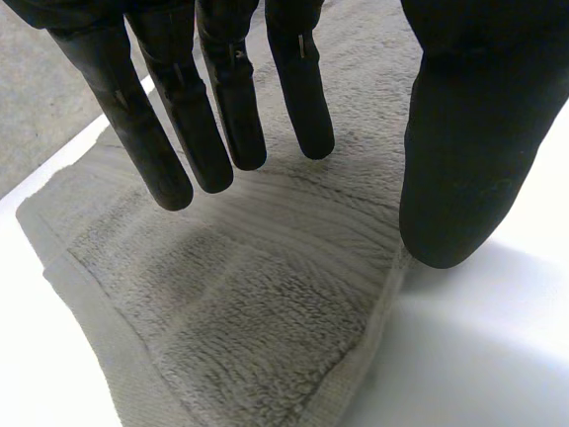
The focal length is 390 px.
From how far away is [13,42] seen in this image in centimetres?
50.7

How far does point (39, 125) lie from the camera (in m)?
0.539

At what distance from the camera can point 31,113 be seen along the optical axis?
531 mm

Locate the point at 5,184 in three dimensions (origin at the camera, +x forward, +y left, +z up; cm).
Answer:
(52.5, 37.7, 3.9)

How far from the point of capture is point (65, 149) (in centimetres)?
54.5

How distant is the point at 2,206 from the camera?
48.4cm

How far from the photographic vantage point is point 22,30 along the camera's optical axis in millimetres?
512

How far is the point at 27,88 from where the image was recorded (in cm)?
52.4

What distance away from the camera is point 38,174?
0.522 m

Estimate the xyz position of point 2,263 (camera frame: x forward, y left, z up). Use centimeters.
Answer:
(27.8, 20.2, -3.6)

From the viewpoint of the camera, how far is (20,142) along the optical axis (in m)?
0.528

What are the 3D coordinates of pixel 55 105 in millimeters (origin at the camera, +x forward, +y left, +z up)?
(548, 321, 152)
